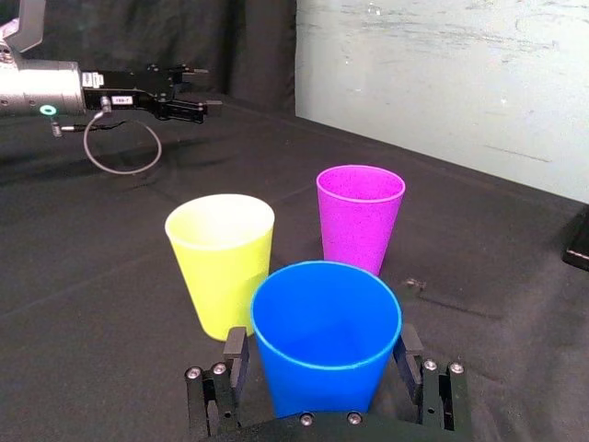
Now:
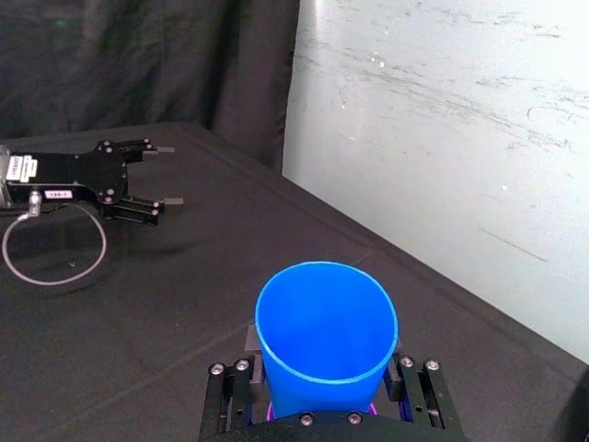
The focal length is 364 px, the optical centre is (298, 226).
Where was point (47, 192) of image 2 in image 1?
[113, 98]
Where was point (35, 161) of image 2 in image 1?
[101, 76]
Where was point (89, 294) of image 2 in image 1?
[151, 188]
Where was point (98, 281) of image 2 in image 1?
[156, 181]
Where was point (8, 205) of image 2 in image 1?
[84, 112]
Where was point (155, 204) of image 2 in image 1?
[200, 104]
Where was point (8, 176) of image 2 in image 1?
[83, 84]
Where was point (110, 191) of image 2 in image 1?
[163, 94]
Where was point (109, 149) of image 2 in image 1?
[156, 69]
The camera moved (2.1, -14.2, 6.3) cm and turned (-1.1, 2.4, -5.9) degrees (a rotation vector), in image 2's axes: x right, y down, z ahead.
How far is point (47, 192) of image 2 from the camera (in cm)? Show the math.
Match in image 1: (113, 98)
Lens distortion: small
Without the rotation = (113, 98) rotated by (1.1, -2.4, 5.9) degrees = (107, 67)
Shift in y = 67 − 192 = -125 px
Pixels from centre = 67 − 226 = -159 px
Depth = (focal length × move down − pixels from centre × move ahead) / shift = (364 × (-14.2) − (-159) × 6.3) / (-125) = (-5168.8 − (-1001.7)) / (-125) = -4167.1 / (-125) = 33.3 cm
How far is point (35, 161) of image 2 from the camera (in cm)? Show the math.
Match in image 1: (101, 76)
Lens distortion: small
Without the rotation = (101, 76) rotated by (1.1, -2.4, 5.9) degrees = (97, 43)
Shift in y = 43 − 161 = -118 px
Pixels from centre = 43 − 226 = -183 px
Depth = (focal length × move down − pixels from centre × move ahead) / shift = (364 × (-14.2) − (-183) × 6.3) / (-118) = (-5168.8 − (-1152.9)) / (-118) = -4015.9 / (-118) = 34.0 cm
